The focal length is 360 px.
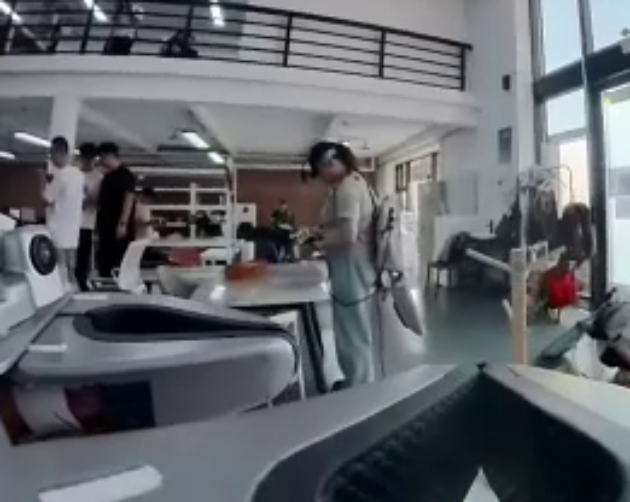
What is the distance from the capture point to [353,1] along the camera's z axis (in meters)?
4.324

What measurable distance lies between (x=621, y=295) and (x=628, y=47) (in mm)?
2327

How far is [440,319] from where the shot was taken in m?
3.580

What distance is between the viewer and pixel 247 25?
170.38 inches

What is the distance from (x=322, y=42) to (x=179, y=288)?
367.1 cm

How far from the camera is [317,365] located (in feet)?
5.940

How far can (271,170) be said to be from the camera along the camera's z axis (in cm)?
883.4

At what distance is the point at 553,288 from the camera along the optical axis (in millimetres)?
2940

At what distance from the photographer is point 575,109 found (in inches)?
114.61

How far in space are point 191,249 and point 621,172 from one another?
5.734 m

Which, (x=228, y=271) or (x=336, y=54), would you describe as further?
(x=336, y=54)

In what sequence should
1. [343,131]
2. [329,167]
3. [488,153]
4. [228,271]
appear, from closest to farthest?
[329,167] < [228,271] < [488,153] < [343,131]

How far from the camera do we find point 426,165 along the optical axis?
6072mm

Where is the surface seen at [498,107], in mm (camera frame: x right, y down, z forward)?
(2131, -1747, 3833)

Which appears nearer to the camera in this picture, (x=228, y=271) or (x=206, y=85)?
(x=228, y=271)

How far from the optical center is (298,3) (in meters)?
4.313

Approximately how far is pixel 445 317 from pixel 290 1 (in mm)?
4313

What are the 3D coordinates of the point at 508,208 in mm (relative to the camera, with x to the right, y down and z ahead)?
(2188, -447, 3832)

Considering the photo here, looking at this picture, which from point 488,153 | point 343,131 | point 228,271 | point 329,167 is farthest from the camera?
point 343,131

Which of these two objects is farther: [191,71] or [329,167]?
[191,71]

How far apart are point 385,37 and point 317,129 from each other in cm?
221.1

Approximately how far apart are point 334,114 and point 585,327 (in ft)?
12.395

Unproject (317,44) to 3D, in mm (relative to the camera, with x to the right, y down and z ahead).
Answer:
(-128, -2532, 4321)
